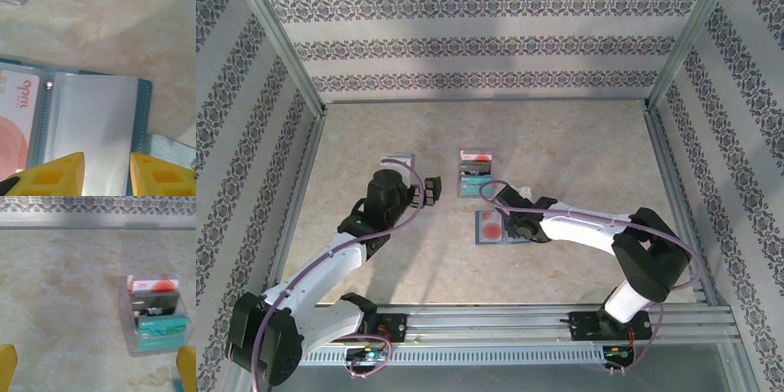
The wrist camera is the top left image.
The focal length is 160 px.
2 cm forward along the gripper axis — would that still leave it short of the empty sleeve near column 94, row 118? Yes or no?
yes

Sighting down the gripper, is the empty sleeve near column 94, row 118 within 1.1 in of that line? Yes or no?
yes

